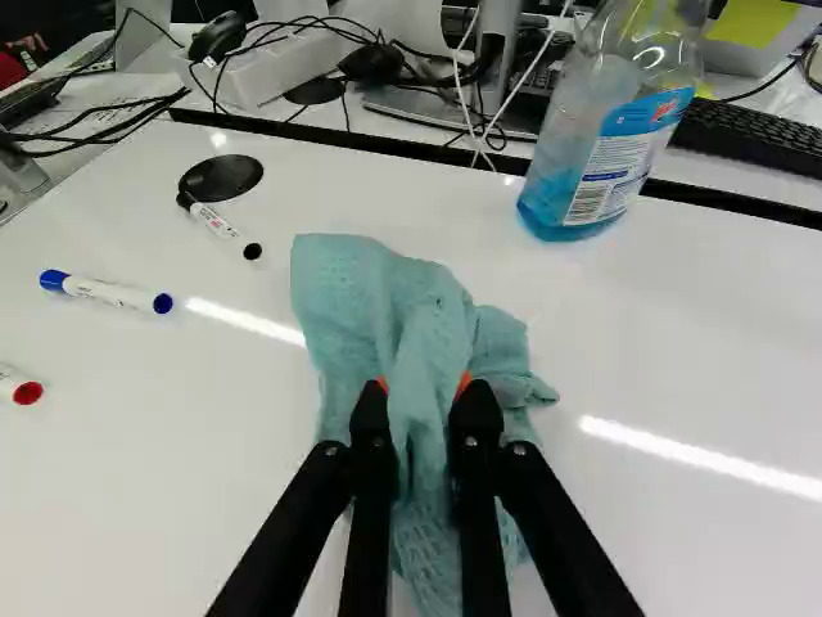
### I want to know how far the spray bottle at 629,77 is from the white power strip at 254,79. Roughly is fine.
443 mm

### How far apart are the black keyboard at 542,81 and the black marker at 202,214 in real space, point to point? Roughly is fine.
432 mm

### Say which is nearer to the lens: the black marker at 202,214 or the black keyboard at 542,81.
the black marker

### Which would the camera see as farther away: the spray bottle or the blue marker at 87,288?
the blue marker

